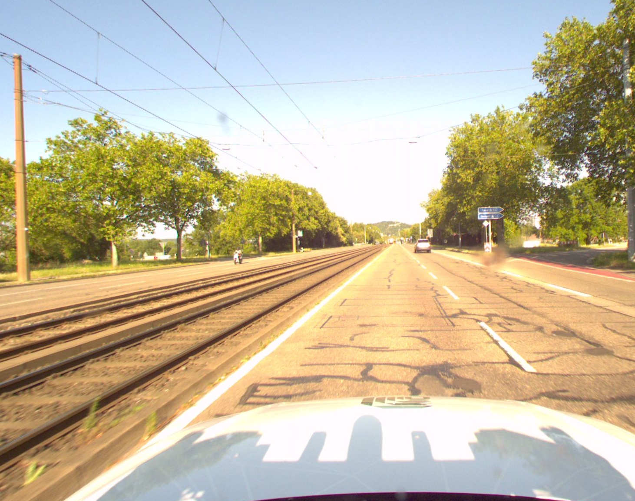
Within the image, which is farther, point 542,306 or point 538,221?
point 538,221

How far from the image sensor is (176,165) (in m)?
44.0

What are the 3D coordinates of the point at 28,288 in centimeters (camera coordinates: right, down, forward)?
(-1305, 171, 2243)

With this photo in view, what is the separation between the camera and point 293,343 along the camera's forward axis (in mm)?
6547

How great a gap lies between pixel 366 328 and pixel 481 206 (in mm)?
45094

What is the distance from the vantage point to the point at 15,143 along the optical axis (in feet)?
81.8

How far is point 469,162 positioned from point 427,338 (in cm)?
4283

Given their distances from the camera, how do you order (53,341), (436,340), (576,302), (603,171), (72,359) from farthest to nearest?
(603,171)
(576,302)
(53,341)
(72,359)
(436,340)

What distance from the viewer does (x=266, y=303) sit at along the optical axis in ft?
41.0

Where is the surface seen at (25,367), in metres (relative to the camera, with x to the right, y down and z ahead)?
(-3.91, 1.58, 6.69)

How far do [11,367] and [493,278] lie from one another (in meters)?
13.9

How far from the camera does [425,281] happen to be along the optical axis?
49.0 feet

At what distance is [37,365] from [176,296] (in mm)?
8770

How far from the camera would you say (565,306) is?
852 cm

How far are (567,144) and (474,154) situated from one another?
18429 millimetres

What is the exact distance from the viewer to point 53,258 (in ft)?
278

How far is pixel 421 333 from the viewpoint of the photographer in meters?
6.76

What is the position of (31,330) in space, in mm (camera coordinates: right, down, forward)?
(-5743, 1607, 9973)

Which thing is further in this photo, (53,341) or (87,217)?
(87,217)

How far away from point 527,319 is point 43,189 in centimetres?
3642

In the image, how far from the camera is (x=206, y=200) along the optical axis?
43.9 metres

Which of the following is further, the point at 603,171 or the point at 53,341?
the point at 603,171

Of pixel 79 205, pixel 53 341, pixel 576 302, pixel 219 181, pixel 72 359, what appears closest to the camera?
pixel 72 359
